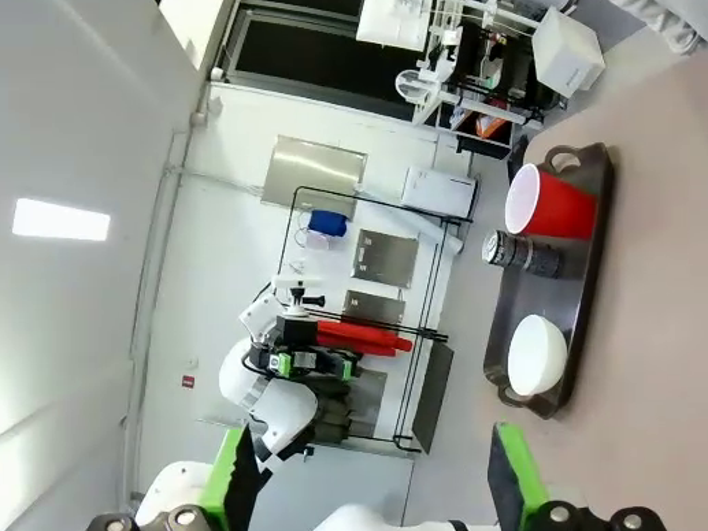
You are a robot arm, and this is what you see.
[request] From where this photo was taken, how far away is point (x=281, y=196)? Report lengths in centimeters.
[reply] 406.5
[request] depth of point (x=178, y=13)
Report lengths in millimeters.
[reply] 3485
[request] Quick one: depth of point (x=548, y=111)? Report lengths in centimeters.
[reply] 270.2
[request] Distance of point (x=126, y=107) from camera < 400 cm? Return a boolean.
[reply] True
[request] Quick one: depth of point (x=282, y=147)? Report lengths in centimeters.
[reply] 405.4
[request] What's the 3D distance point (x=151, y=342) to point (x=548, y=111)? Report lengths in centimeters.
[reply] 357.7
